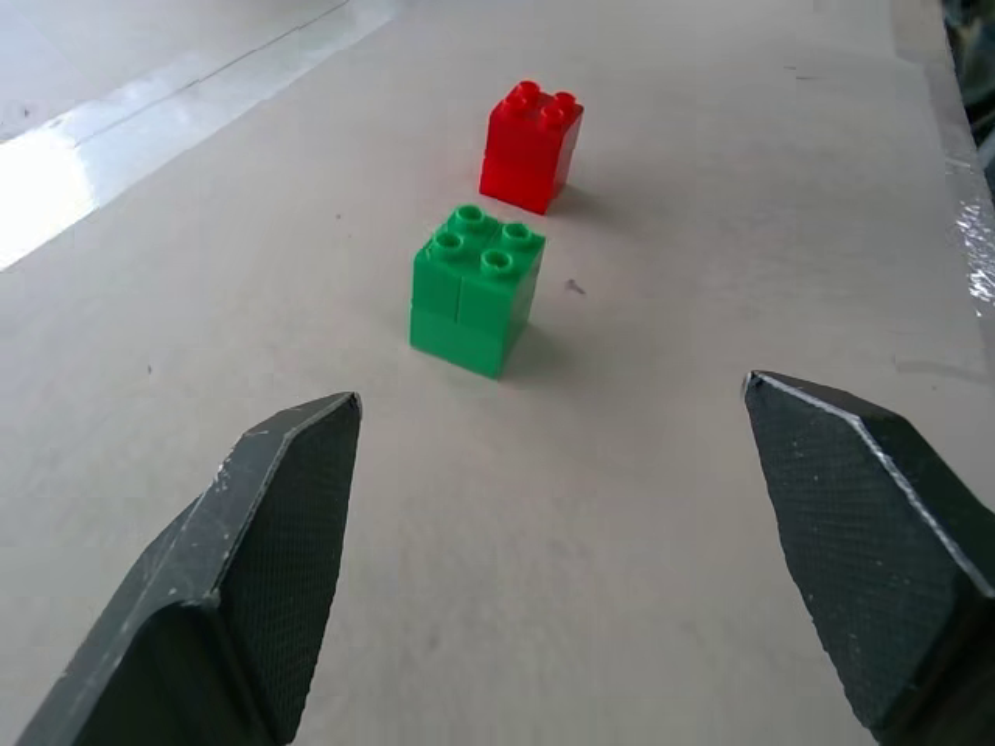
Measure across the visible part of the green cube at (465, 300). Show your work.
Physical span: about 4.7 cm
Edges: (443, 358), (497, 221)
Apparent span = sqrt((497 - 443)^2 + (358 - 221)^2) = 147 px
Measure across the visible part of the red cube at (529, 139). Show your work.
Physical span: about 4.6 cm
Edges: (513, 204), (542, 90)
Apparent span = sqrt((542 - 513)^2 + (204 - 90)^2) = 118 px
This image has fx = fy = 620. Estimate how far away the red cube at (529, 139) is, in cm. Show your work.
Distance from the camera = focal length * physical span / apparent span = 620 * 4.6 / 118 = 24.2 cm
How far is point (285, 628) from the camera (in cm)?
6.9
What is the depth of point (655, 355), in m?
0.212
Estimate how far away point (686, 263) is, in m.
0.248
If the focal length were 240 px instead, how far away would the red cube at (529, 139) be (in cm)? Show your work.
Distance from the camera = focal length * physical span / apparent span = 240 * 4.6 / 118 = 9.4 cm
